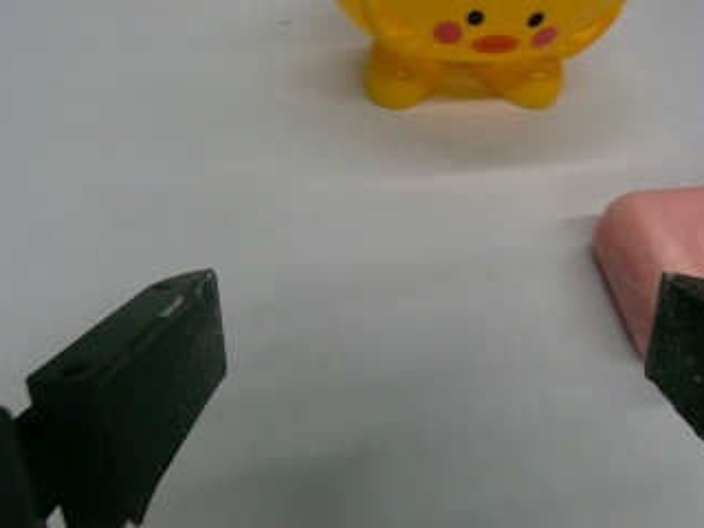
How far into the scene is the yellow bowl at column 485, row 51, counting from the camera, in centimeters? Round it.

Approximately 17 cm.

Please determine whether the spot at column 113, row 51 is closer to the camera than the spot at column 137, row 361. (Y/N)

N.

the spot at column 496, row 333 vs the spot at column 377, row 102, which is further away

The spot at column 377, row 102.

